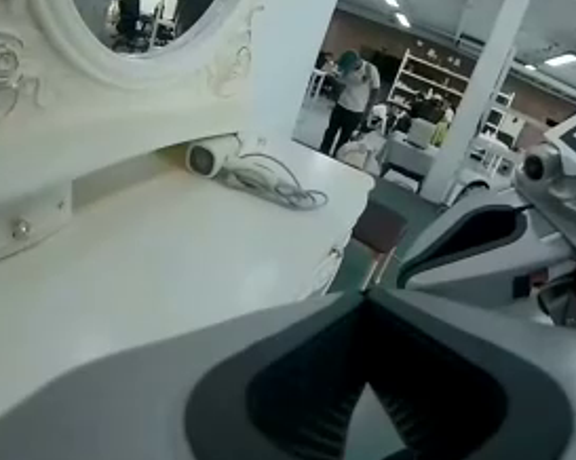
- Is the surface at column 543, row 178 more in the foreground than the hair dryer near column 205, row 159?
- Yes
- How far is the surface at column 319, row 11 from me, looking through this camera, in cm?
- Depth: 100 centimeters.
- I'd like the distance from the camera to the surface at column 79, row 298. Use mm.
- Somewhere near 353 millimeters.
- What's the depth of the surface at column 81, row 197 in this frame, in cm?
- The surface at column 81, row 197 sits about 47 centimeters away.
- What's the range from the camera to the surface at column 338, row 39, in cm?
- Approximately 432 centimeters.
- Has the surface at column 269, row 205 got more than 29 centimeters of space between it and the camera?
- Yes
